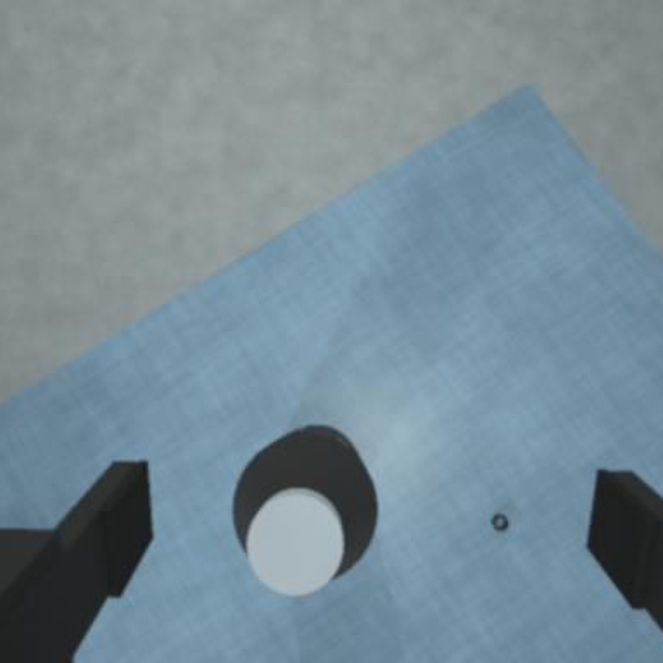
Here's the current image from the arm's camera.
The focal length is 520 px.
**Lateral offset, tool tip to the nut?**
Right by 10.4 centimetres

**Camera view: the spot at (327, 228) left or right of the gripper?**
Left

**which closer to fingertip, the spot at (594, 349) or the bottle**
The bottle

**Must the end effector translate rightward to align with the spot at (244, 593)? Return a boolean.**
False

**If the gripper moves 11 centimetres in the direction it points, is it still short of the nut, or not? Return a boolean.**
True

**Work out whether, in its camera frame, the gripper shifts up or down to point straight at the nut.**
Down

